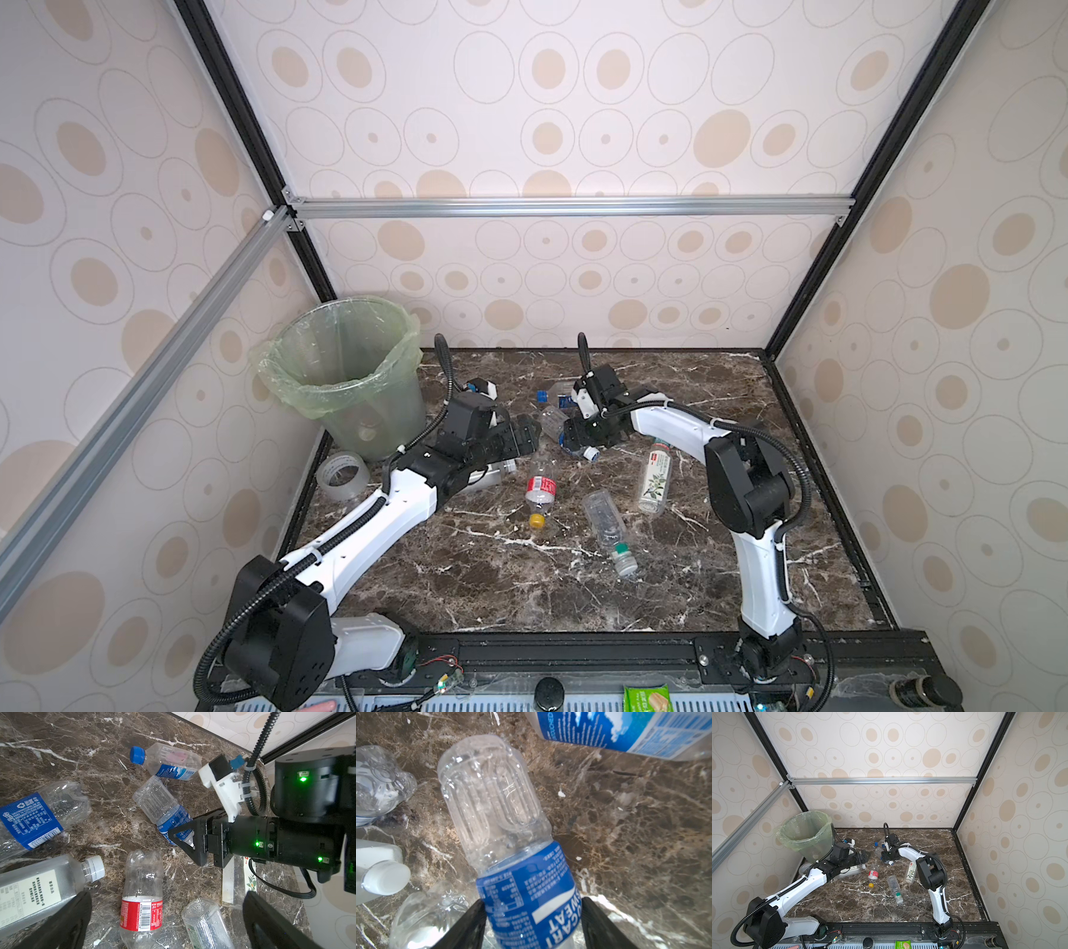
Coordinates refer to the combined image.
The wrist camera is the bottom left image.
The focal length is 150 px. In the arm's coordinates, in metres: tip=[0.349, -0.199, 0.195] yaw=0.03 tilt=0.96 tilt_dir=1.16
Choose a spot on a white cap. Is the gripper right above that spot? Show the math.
White cap: at (95, 868)
Spot straight below the gripper: (104, 888)
Gap right in the picture ≈ -0.021 m
Gap up in the picture ≈ 0.024 m
Picture right, in the arm's axes = (cos(yaw), sin(yaw)) = (cos(0.03), sin(0.03)) = (1.000, 0.030)
Picture up, in the arm's axes = (-sin(yaw), cos(yaw)) = (-0.030, 1.000)
Move = gap right × picture right + gap up × picture up = -0.021 × (1.000, 0.030) + 0.024 × (-0.030, 1.000) = (-0.022, 0.023) m
Target = tip + move = (0.349, -0.199) + (-0.022, 0.023) = (0.327, -0.176) m
Length of the move = √((-0.022)² + 0.023²) = 0.032 m
Lined up (within 0.02 m)? 0.032 ≥ 0.02, so no
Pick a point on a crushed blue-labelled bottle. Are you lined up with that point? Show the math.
Crushed blue-labelled bottle: at (26, 821)
Spot straight below the gripper: (104, 888)
Gap right in the picture ≈ -0.101 m
Gap up in the picture ≈ 0.069 m
Picture right, in the arm's axes = (cos(yaw), sin(yaw)) = (cos(0.03), sin(0.03)) = (1.000, 0.030)
Picture up, in the arm's axes = (-sin(yaw), cos(yaw)) = (-0.030, 1.000)
Move = gap right × picture right + gap up × picture up = -0.101 × (1.000, 0.030) + 0.069 × (-0.030, 1.000) = (-0.103, 0.066) m
Target = tip + move = (0.349, -0.199) + (-0.103, 0.066) = (0.246, -0.133) m
Length of the move = √((-0.103)² + 0.066²) = 0.122 m
Lined up (within 0.02 m)? 0.122 ≥ 0.02, so no
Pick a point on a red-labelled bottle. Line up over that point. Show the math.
Red-labelled bottle: at (142, 913)
Spot straight below the gripper: (104, 888)
Gap right in the picture ≈ 0.041 m
Gap up in the picture ≈ -0.028 m
Picture right, in the arm's axes = (cos(yaw), sin(yaw)) = (cos(0.03), sin(0.03)) = (1.000, 0.030)
Picture up, in the arm's axes = (-sin(yaw), cos(yaw)) = (-0.030, 1.000)
Move = gap right × picture right + gap up × picture up = 0.041 × (1.000, 0.030) + (-0.028) × (-0.030, 1.000) = (0.042, -0.027) m
Target = tip + move = (0.349, -0.199) + (0.042, -0.027) = (0.391, -0.226) m
Length of the move = √(0.042² + (-0.027)²) = 0.050 m
Lined up to begin with (within 0.02 m)? 0.050 ≥ 0.02, so no
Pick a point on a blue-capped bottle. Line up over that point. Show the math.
Blue-capped bottle: at (169, 762)
Spot straight below the gripper: (104, 888)
Gap right in the picture ≈ 0.088 m
Gap up in the picture ≈ 0.218 m
Picture right, in the arm's axes = (cos(yaw), sin(yaw)) = (cos(0.03), sin(0.03)) = (1.000, 0.030)
Picture up, in the arm's axes = (-sin(yaw), cos(yaw)) = (-0.030, 1.000)
Move = gap right × picture right + gap up × picture up = 0.088 × (1.000, 0.030) + 0.218 × (-0.030, 1.000) = (0.081, 0.221) m
Target = tip + move = (0.349, -0.199) + (0.081, 0.221) = (0.430, 0.022) m
Length of the move = √(0.081² + 0.221²) = 0.235 m
Lined up to begin with (within 0.02 m)? 0.235 ≥ 0.02, so no
